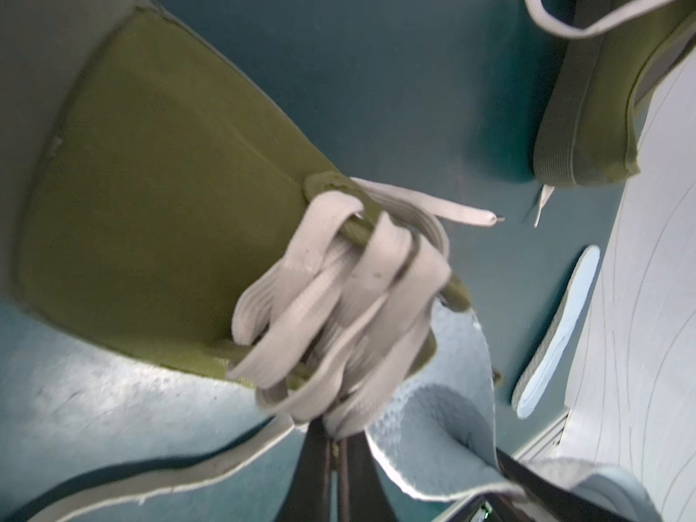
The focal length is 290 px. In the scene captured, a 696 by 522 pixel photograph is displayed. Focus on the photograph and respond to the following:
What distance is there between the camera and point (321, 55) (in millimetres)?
138

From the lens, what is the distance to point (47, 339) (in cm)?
10.4

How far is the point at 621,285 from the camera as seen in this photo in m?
0.500

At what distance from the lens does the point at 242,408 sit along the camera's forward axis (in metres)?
0.162

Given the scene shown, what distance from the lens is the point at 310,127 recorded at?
0.144 meters

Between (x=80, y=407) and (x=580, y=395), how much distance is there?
714 mm

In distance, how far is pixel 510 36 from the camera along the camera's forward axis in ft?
0.703

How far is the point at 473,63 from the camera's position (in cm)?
20.0

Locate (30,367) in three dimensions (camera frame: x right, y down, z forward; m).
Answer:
(-0.119, 0.037, 0.103)

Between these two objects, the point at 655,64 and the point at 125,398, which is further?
the point at 655,64

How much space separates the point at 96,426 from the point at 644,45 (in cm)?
37.6

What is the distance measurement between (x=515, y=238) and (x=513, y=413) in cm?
25.4

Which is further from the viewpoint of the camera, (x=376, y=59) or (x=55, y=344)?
(x=376, y=59)

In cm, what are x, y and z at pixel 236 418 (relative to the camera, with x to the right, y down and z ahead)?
(-6.3, 8.2, 16.2)

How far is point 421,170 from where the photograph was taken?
19.6 centimetres

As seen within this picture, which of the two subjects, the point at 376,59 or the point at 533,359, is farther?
the point at 533,359

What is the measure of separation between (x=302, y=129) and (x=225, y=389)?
0.132 m

